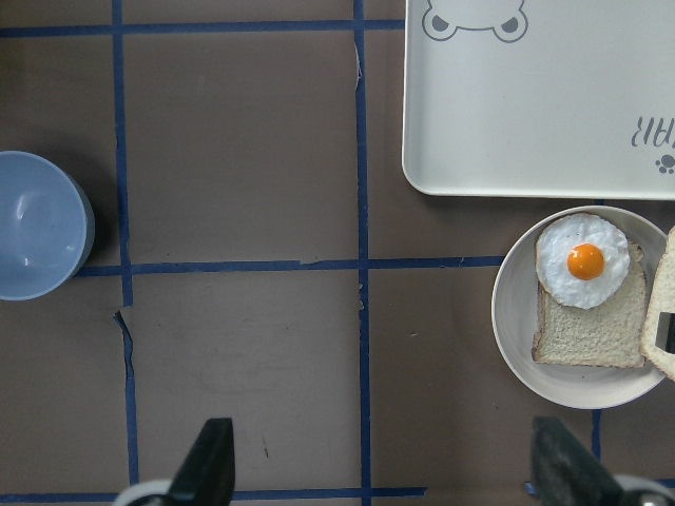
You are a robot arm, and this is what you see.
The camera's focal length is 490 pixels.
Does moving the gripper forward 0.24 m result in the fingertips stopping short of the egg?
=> yes
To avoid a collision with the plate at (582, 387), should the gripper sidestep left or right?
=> left
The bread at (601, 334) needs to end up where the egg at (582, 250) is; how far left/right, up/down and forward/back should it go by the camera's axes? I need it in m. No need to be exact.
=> 0.03 m to the left / 0.08 m up / 0.02 m back
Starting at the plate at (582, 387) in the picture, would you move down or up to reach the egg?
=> up
